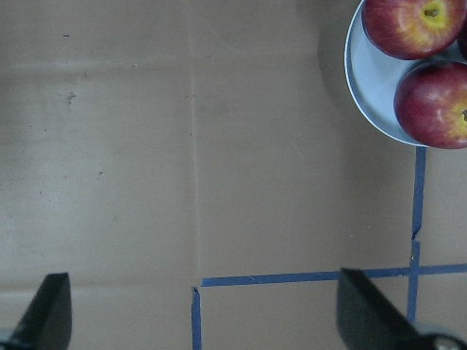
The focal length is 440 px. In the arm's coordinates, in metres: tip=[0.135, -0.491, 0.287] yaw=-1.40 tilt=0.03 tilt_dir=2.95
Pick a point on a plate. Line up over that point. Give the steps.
Plate: pixel (373, 74)
Where the gripper would land: (184, 146)
Offset right in the picture: about 0.187 m
Offset up in the picture: about 0.070 m
Picture right, in the arm's axes = (cos(yaw), sin(yaw)) = (cos(-1.40), sin(-1.40)) = (0.170, -0.985)
Picture up, in the arm's axes = (-sin(yaw), cos(yaw)) = (0.985, 0.170)
Move = offset right * picture right + offset up * picture up = 0.187 * (0.170, -0.985) + 0.070 * (0.985, 0.170) = (0.101, -0.172) m
New position = tip + move = (0.135, -0.491) + (0.101, -0.172) = (0.236, -0.663) m
Length of the move = sqrt(0.101^2 + (-0.172)^2) = 0.199 m
Already lined up (within 0.02 m)? 0.199 >= 0.02, so no
